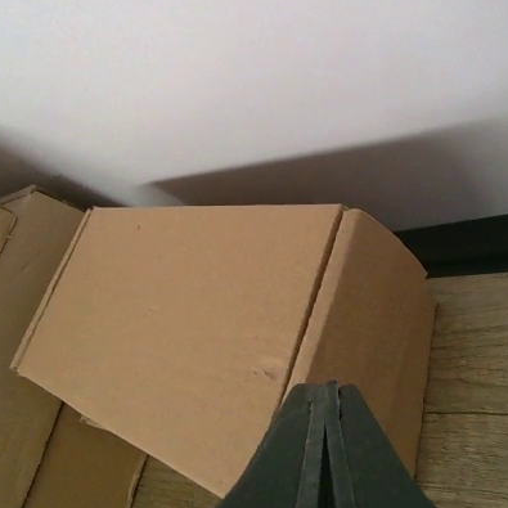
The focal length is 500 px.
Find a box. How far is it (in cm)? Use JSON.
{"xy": [179, 323], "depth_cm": 18.3}
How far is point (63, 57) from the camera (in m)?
0.199
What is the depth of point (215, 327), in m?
0.170
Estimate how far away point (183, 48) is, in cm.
18.3
